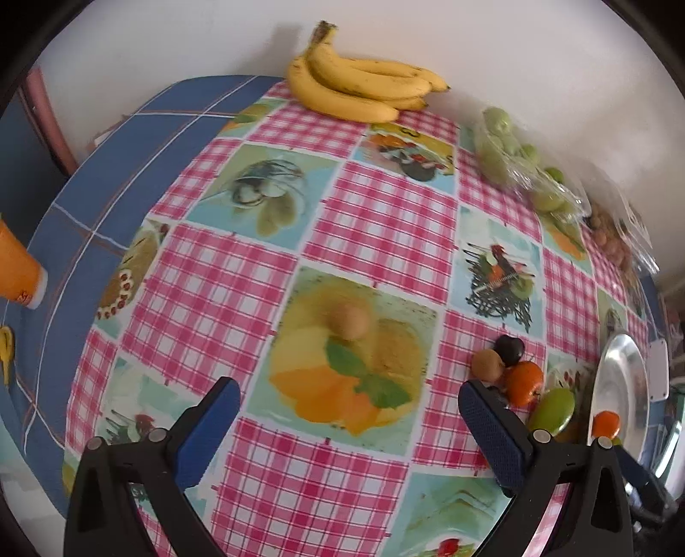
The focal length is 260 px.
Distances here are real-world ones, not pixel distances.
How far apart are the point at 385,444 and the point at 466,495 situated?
8.8 cm

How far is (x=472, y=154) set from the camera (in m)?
0.296

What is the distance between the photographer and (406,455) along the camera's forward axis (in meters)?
0.161

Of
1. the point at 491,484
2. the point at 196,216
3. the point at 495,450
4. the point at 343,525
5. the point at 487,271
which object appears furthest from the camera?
the point at 487,271

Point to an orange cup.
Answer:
(17, 266)

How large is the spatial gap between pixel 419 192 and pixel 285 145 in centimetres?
15.4

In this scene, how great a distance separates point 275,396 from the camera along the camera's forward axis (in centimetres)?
16.5

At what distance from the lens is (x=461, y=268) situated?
22.1cm

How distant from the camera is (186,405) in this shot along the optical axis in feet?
0.498

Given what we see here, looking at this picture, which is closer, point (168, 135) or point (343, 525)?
point (343, 525)

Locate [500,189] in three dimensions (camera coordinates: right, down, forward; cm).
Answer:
(19.7, -14.4, 27.5)

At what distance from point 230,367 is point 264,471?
77 mm

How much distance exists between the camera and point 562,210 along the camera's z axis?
247 mm

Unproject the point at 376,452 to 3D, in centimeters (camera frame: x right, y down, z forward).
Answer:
(2.0, 10.4, 16.0)

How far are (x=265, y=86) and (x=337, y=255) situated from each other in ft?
1.153

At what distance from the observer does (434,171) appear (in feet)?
0.859

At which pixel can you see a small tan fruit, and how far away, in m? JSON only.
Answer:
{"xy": [350, 321], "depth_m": 0.170}

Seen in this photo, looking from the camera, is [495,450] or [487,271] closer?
[495,450]

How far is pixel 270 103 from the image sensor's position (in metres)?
0.286
